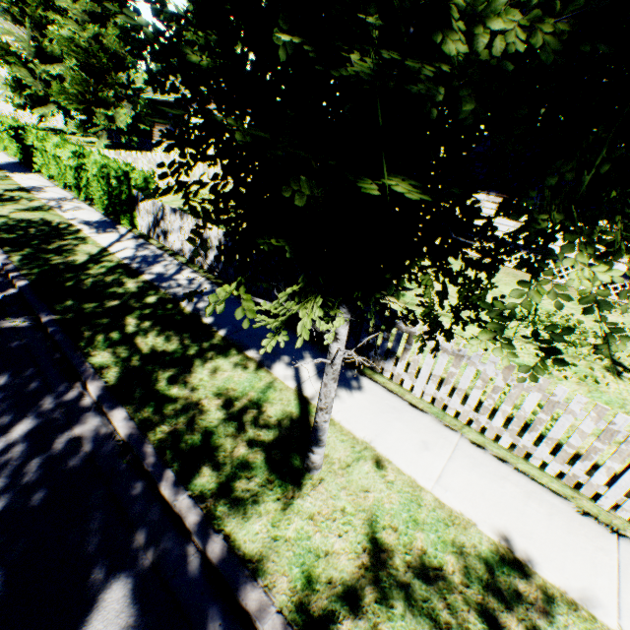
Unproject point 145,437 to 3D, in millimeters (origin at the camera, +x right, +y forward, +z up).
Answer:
(-2025, 3756, -1461)

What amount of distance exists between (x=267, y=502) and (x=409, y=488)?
163cm

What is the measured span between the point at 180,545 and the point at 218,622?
2.33ft

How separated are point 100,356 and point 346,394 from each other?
3817mm

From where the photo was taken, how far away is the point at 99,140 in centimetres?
2658

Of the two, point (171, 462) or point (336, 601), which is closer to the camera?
point (336, 601)

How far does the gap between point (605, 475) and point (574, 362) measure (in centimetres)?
395

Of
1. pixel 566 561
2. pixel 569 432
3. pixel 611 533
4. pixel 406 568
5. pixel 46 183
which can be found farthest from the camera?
pixel 46 183

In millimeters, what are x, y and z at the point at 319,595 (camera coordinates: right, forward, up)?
(38, 2691, -2393)

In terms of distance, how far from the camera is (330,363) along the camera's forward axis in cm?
272

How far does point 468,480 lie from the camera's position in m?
3.86

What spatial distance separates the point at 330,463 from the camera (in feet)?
12.5

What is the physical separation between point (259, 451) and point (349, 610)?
68.1 inches

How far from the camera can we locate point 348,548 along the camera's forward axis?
3029 millimetres

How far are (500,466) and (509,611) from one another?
5.42ft

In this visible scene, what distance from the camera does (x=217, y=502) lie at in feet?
10.6

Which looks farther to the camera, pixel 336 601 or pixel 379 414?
pixel 379 414

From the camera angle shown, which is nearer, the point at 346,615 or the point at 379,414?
the point at 346,615

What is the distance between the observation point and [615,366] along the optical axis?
23.0 feet

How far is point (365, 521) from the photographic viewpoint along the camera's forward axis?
129 inches

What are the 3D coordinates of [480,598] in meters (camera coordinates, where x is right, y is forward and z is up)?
(1.49, 2.83, -2.55)

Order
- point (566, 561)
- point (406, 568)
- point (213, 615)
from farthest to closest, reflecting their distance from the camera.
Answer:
point (566, 561)
point (406, 568)
point (213, 615)

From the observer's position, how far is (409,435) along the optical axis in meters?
4.35
